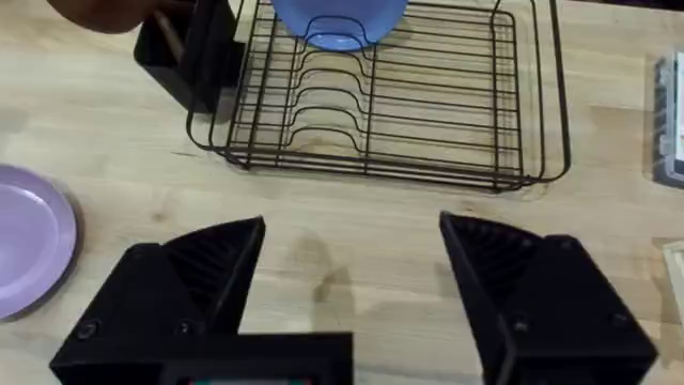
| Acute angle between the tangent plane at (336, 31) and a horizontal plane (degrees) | 55 |
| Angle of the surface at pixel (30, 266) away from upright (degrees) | 86 |
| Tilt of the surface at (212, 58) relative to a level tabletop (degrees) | 88 |
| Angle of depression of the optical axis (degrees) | 73 |
